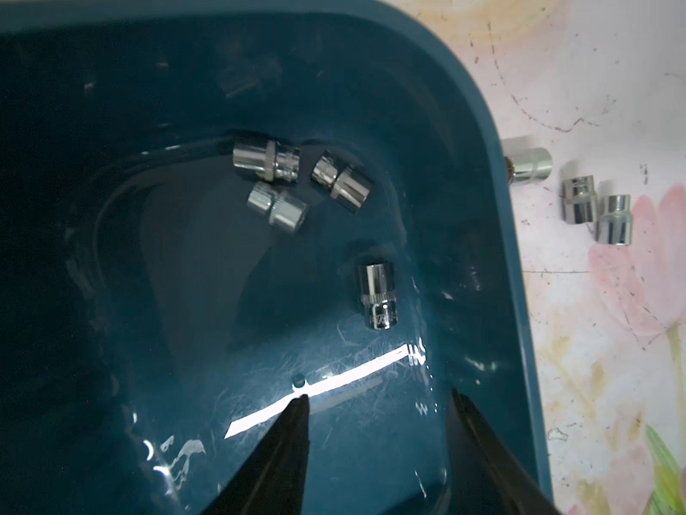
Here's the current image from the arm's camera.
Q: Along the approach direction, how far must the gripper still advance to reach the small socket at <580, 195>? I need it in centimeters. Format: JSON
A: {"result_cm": 10.2}
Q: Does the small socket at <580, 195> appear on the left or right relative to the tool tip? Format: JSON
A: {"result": "right"}
